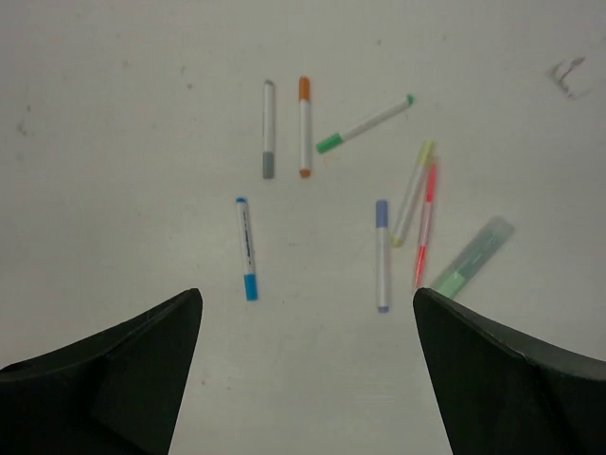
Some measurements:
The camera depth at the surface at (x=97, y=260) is 48.6 centimetres.
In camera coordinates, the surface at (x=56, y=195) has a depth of 51.0 centimetres.
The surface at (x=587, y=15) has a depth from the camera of 40.4 centimetres.
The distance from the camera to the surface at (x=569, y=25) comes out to 40.7 centimetres.
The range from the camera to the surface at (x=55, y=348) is 48.4 centimetres.
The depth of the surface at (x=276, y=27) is 47.4 centimetres.
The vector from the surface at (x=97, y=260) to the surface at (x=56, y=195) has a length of 11.5 centimetres.
